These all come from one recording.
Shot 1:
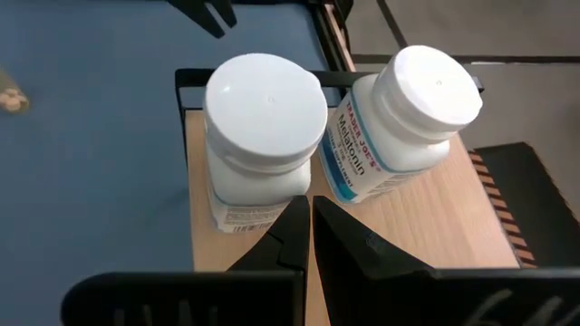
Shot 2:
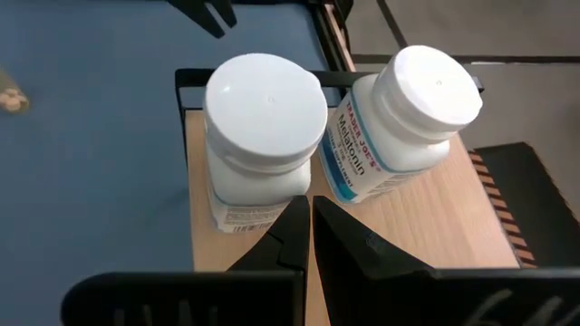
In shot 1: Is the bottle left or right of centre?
right
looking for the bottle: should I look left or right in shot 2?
right
